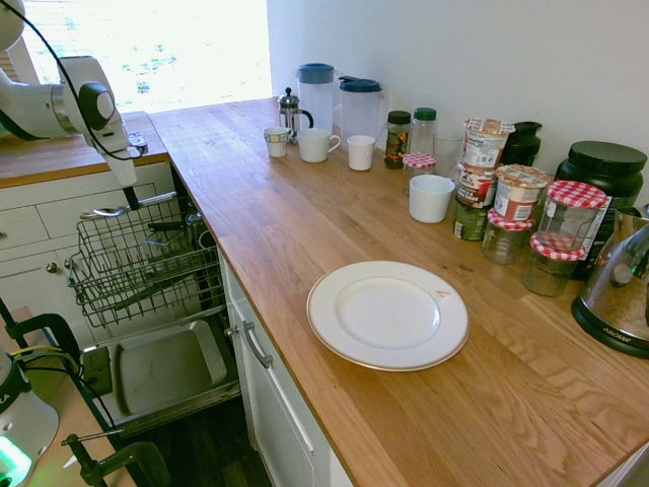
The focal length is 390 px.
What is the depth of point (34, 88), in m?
0.71
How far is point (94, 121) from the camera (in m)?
0.74
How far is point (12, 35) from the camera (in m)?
0.55
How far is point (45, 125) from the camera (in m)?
0.72
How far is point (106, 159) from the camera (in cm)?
81.9
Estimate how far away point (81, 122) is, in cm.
72.9
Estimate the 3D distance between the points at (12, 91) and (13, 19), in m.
0.21
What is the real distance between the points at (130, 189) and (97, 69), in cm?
26.9
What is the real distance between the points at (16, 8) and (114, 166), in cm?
33.6
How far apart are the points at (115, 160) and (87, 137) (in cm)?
7.9
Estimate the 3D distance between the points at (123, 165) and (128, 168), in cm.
1.1
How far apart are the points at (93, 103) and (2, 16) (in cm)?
21.3
